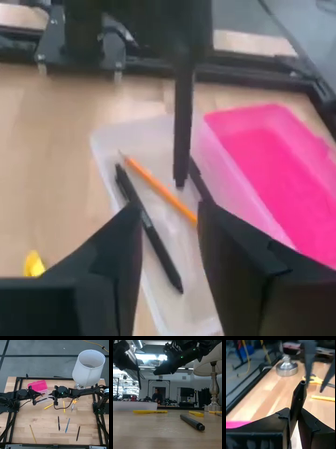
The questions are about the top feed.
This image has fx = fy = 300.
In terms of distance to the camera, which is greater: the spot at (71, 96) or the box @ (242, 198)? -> spot at (71, 96)
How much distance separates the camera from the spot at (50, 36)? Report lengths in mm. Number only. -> 430
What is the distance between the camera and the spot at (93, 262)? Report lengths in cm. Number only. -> 6.2
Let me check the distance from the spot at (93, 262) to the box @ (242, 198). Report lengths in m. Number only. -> 0.267
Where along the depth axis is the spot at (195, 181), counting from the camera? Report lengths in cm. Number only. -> 33.5
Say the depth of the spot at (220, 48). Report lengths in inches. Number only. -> 21.6
